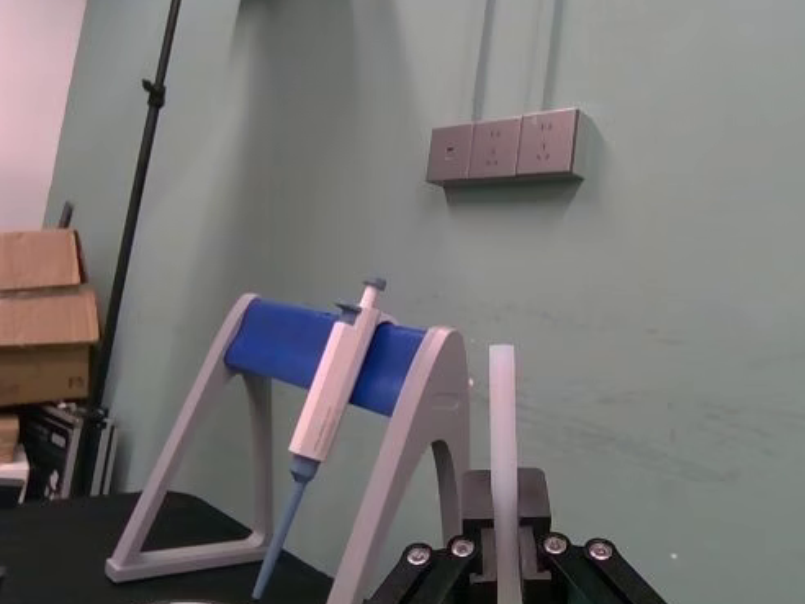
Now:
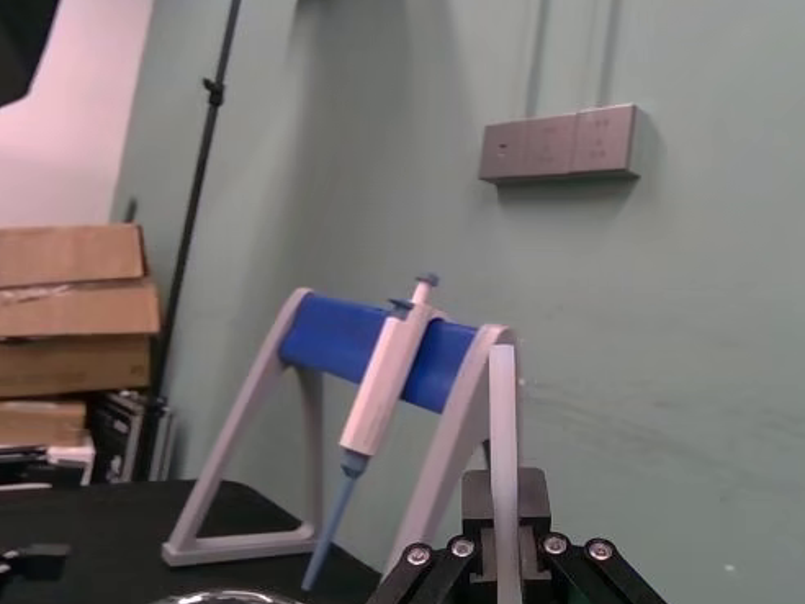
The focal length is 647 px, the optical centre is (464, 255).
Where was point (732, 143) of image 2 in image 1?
[670, 146]
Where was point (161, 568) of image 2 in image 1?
[104, 584]
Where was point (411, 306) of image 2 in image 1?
[359, 311]
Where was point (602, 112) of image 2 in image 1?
[547, 115]
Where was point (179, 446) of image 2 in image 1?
[121, 458]
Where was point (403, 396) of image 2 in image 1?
[352, 400]
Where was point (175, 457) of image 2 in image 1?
[118, 470]
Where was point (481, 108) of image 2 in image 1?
[428, 112]
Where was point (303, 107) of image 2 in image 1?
[247, 109]
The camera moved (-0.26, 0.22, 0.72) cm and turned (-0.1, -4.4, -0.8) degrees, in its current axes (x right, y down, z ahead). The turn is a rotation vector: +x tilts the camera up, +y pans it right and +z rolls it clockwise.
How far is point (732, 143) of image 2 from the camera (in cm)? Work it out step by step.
In image 1: (670, 146)
Lens distortion: small
Corrected for the turn = (670, 146) rotated by (0.1, 4.4, 0.8) degrees = (728, 145)
Shift in x = 728 − 732 = -4 px, too small to triangulate
Estimated depth ≈ 74.8 cm
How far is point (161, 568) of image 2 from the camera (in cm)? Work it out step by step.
In image 1: (104, 584)
Lens distortion: small
Corrected for the turn = (104, 584) rotated by (0.1, 4.4, 0.8) degrees = (163, 565)
Shift in y = 565 − 568 = -3 px, too small to triangulate
Estimated depth ≈ 58.0 cm
